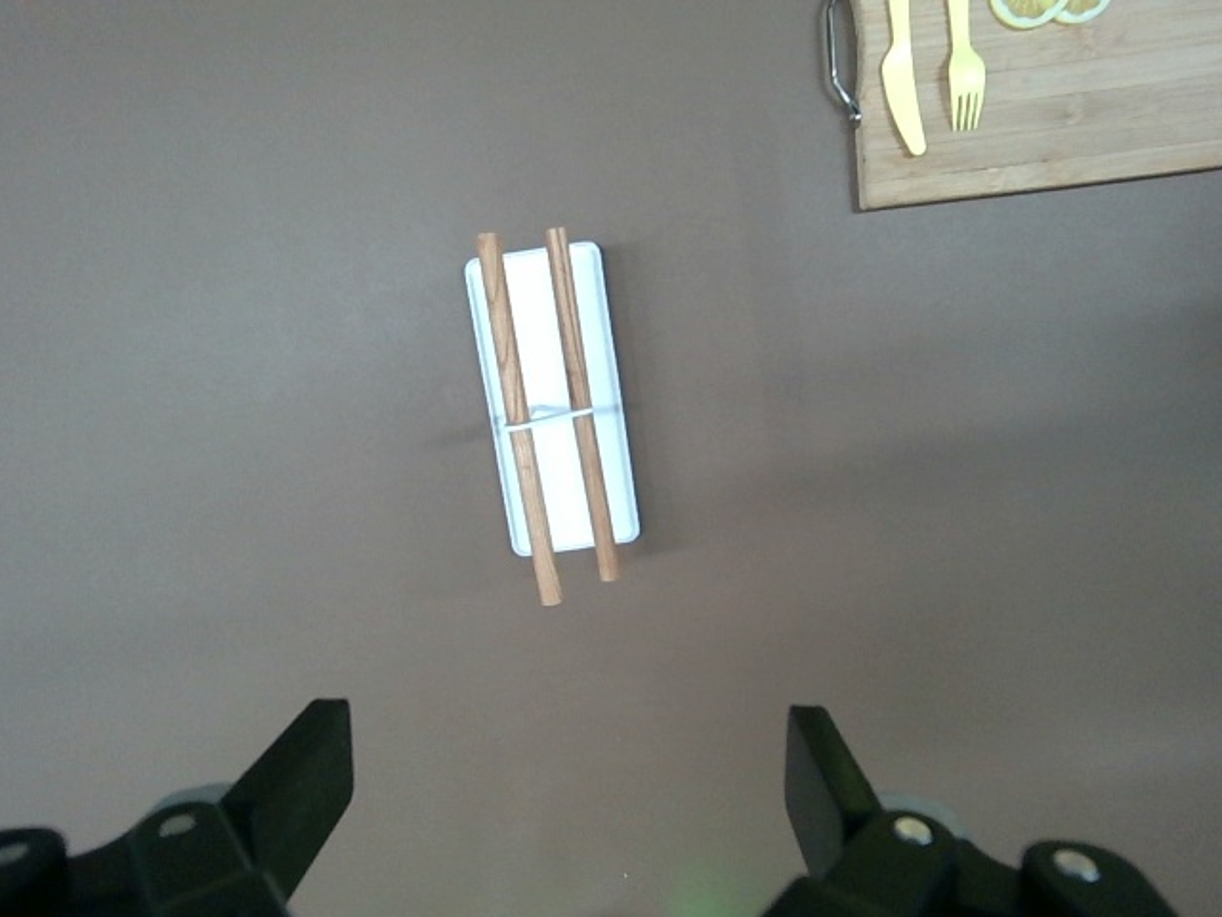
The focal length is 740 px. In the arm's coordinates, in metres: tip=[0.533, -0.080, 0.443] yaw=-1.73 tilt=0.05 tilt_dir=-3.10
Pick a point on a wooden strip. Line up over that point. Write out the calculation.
Wooden strip: pixel (489, 243)
Spot straight below the gripper: (596, 486)
Offset right in the picture ≈ -0.061 m
Offset up in the picture ≈ 0.157 m
Picture right, in the arm's axes = (cos(yaw), sin(yaw)) = (cos(-1.73), sin(-1.73)) = (-0.159, -0.987)
Picture up, in the arm's axes = (-sin(yaw), cos(yaw)) = (0.987, -0.159)
Move = offset right * picture right + offset up * picture up = -0.061 * (-0.159, -0.987) + 0.157 * (0.987, -0.159) = (0.165, 0.035) m
Target = tip + move = (0.533, -0.080) + (0.165, 0.035) = (0.698, -0.045) m
Distance to move = sqrt(0.165^2 + 0.035^2) = 0.169 m
Lined up to begin with (within 0.02 m)? 0.169 >= 0.02, so no
